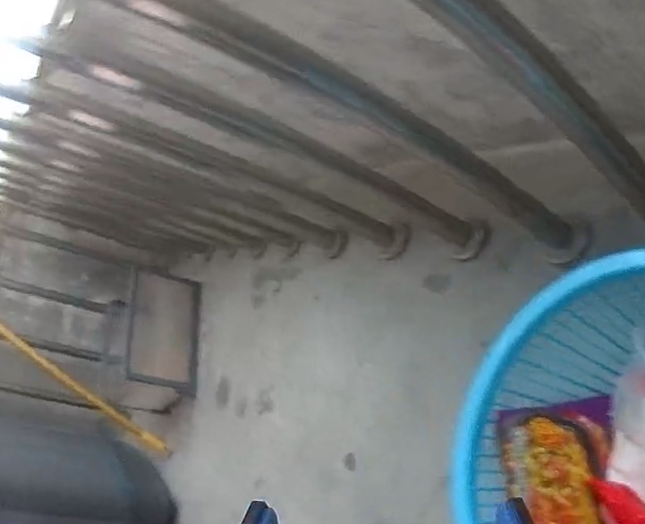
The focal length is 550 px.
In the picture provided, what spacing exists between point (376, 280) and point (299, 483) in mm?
351

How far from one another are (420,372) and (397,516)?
0.637 feet

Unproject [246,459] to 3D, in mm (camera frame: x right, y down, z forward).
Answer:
(-150, 369, 1002)

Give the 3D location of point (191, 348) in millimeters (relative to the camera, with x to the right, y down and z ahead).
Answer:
(-337, 211, 1388)

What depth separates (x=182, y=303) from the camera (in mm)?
1412

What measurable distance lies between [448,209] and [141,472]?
3.179 feet

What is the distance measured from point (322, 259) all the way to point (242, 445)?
39.1 centimetres

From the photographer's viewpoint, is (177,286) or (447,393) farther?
(177,286)

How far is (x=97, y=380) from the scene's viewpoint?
5.320 ft

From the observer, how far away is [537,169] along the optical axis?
2.035 ft

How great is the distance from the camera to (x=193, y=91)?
0.599 m

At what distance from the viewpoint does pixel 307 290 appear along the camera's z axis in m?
1.026

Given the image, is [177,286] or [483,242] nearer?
[483,242]

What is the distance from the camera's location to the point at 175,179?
91.3 centimetres

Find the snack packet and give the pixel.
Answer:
[556, 475]

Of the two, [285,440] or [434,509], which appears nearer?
[434,509]

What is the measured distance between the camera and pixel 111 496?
1.108 metres

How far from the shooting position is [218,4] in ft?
1.508
